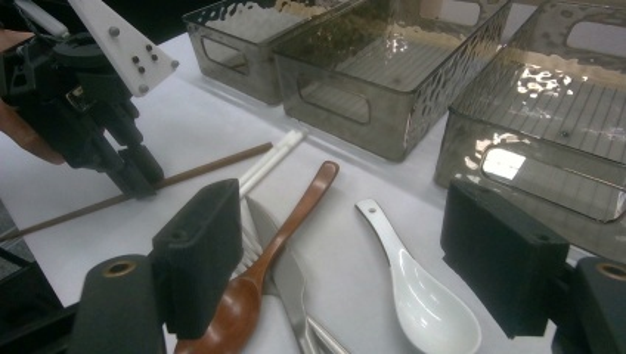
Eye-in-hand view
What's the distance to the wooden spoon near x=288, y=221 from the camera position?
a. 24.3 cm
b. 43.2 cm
a.
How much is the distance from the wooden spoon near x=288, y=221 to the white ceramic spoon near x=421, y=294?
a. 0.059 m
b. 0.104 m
b.
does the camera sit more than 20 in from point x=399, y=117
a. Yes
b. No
b.
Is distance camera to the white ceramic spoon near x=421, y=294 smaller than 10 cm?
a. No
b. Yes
a.
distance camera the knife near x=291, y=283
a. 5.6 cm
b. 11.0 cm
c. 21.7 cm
c.
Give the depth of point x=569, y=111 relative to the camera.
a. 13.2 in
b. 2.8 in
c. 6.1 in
a.
